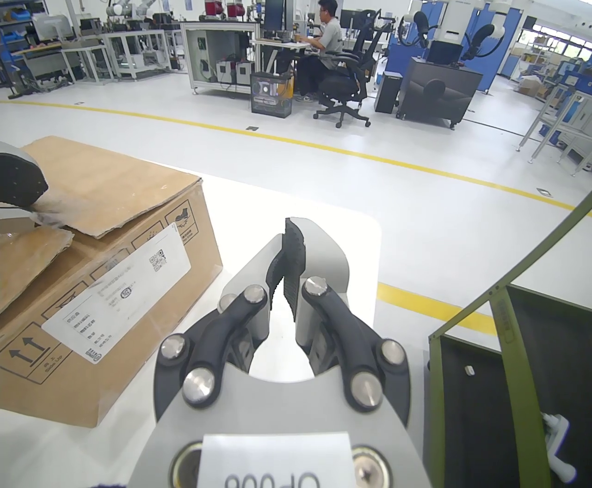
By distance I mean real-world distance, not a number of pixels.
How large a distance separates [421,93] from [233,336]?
329.9 cm

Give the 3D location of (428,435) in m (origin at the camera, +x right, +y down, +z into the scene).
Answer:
(0.456, 0.644, 0.660)

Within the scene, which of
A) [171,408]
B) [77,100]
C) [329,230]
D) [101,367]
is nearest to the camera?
[171,408]

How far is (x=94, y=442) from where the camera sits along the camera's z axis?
0.661 feet

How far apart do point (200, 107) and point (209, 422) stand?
3.421m

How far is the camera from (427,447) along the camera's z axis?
63.6 centimetres

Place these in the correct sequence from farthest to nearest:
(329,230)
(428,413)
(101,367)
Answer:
(428,413)
(329,230)
(101,367)

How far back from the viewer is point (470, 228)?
140.0 centimetres

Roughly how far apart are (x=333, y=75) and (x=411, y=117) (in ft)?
3.762

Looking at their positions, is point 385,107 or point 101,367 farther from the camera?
point 385,107

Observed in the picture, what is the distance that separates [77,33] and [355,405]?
590.9cm

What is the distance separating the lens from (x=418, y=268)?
1156mm

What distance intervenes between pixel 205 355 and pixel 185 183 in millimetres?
203

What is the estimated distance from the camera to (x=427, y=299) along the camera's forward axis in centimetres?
102.6

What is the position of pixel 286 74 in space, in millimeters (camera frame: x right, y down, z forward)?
(-14, -1827, 2433)

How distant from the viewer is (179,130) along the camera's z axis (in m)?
2.283

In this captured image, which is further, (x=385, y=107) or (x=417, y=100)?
(x=385, y=107)

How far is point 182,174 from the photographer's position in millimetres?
238

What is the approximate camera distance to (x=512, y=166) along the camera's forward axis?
2.087 m

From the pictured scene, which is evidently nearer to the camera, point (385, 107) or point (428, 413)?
point (428, 413)

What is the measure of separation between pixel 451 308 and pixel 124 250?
125.3 cm

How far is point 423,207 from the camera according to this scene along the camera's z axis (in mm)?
1526

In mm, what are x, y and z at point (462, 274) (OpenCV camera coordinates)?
(931, 204, 1140)
